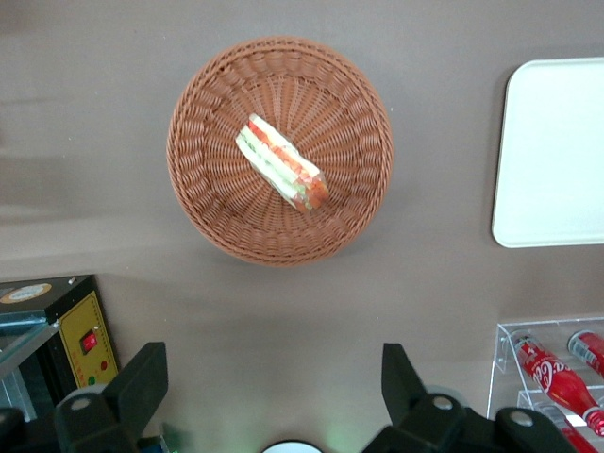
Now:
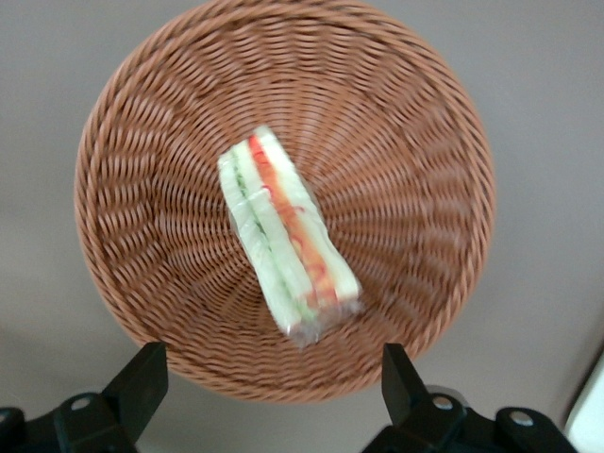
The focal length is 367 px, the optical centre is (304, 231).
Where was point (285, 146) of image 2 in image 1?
[268, 121]
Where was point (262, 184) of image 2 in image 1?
[262, 142]
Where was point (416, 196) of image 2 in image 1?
[349, 124]
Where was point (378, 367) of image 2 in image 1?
[357, 223]
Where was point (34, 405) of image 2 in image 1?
[178, 321]
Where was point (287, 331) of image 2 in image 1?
[293, 200]
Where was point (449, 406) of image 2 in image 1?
on the gripper
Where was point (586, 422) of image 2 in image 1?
[502, 226]
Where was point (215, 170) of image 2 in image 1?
[235, 147]
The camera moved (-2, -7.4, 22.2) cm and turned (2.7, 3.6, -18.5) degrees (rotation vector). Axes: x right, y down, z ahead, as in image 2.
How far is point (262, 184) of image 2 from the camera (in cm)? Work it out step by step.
Same point in image 1: (262, 142)
Lens distortion: small
With the camera's turn undone = (262, 142) rotated by (-2.7, -3.6, 18.5) degrees = (267, 147)
Parallax in y = 147 - 184 = -37 px
Pixels from centre = 147 - 231 = -84 px
Depth = (focal length · move down - pixels from centre · move ahead) / parallax = (367 · (-7.4) - (-84) · 22.2) / (-37) = (-2715.8 - (-1864.8)) / (-37) = -851 / (-37) = 23.0 cm
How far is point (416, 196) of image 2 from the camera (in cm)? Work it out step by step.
Same point in image 1: (349, 124)
Lens distortion: small
With the camera's turn undone = (349, 124) rotated by (-2.7, -3.6, 18.5) degrees = (354, 159)
Parallax in x = 354 - 416 = -62 px
Pixels from centre = 354 - 304 = 50 px
Depth = (focal length · move right - pixels from centre · move ahead) / parallax = (367 · (-2) - 50 · 22.2) / (-62) = (-734 - 1110) / (-62) = -1844 / (-62) = 29.7 cm
